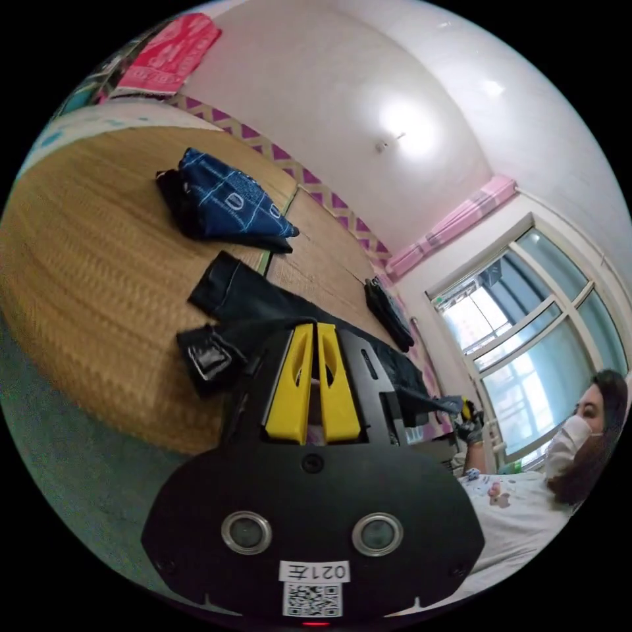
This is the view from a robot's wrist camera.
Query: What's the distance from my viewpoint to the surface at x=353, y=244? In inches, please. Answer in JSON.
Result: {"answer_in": 63}
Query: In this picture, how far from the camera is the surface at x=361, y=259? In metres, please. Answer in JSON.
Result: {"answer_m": 1.51}
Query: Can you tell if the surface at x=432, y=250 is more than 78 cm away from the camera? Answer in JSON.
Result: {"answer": true}
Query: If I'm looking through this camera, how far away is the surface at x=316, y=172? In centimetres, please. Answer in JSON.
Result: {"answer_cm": 155}
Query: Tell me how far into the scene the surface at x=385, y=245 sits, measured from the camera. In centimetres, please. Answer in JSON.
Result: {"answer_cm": 220}
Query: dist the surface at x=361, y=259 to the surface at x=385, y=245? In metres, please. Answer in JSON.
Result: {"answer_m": 0.95}
